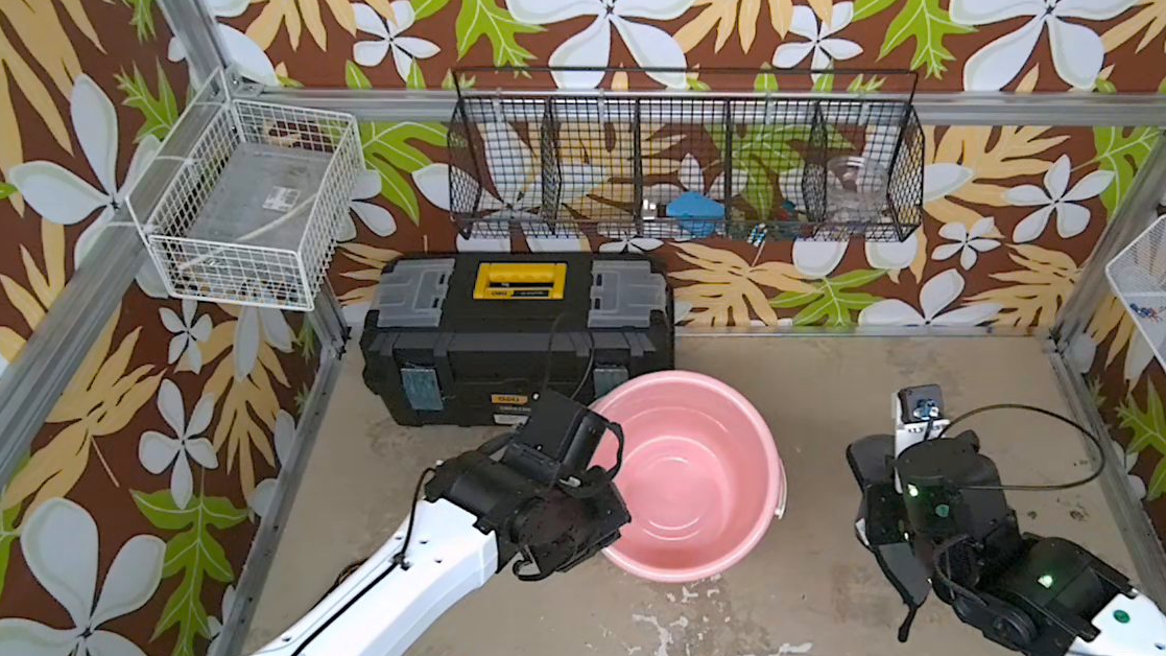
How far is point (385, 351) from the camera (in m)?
0.98
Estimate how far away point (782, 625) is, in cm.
92.4
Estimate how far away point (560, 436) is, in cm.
61.9
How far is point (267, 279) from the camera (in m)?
0.80
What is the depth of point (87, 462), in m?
0.72
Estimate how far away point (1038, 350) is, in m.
1.23
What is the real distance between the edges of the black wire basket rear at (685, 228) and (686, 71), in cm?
19.2
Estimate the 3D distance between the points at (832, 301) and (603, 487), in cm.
65.2
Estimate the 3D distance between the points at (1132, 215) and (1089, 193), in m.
0.07
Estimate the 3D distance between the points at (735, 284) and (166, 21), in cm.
78.7
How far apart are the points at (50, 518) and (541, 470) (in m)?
0.45
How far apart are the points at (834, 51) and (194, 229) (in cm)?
76.1
